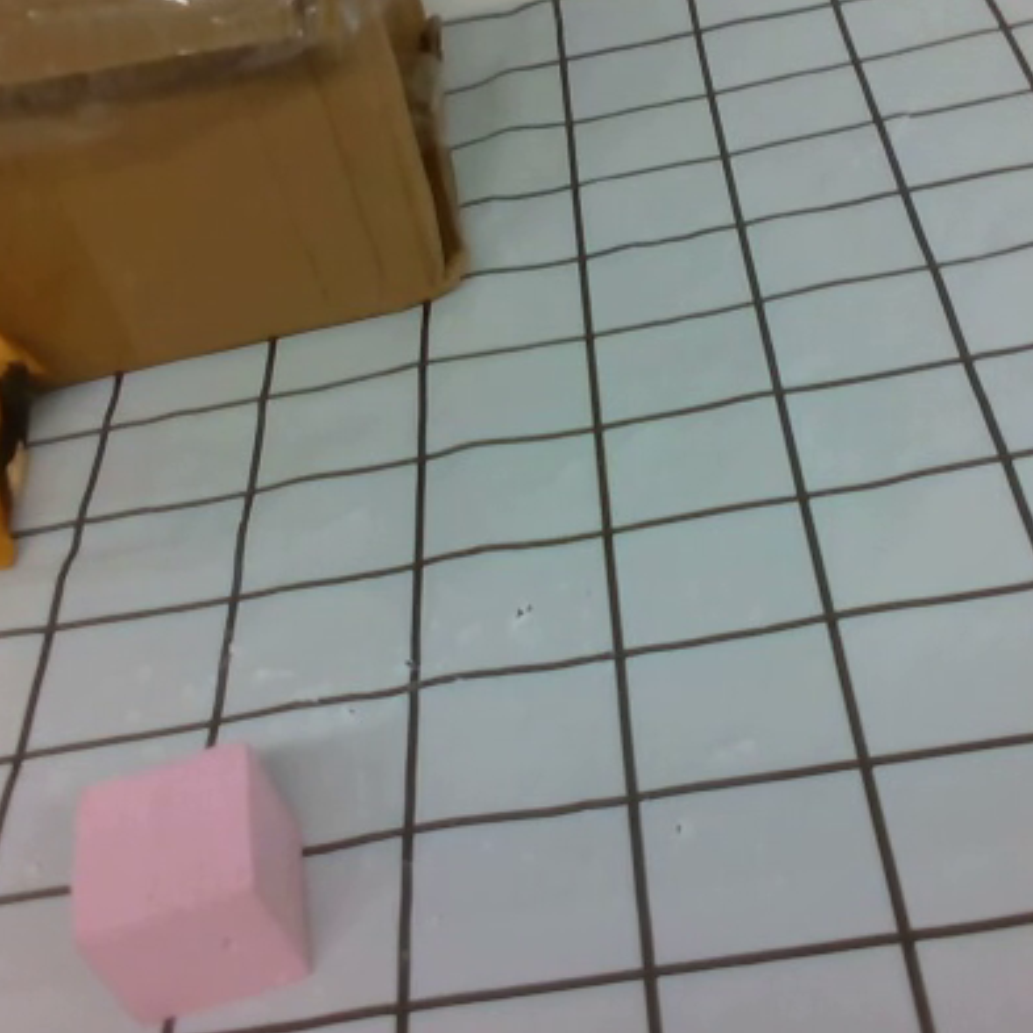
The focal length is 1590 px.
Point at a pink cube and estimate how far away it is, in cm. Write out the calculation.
Location: (187, 879)
Opposite edges: (157, 768), (219, 1004)
Apparent size = √((219 − 157)² + (1004 − 768)²) = 244 px
Actual size ≈ 5.1 cm
Distance = focal length × actual size ÷ apparent size = 1590 × 5.1 ÷ 244 = 33.2 cm
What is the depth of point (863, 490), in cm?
42.1
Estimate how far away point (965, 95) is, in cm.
54.5
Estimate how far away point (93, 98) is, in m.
0.42
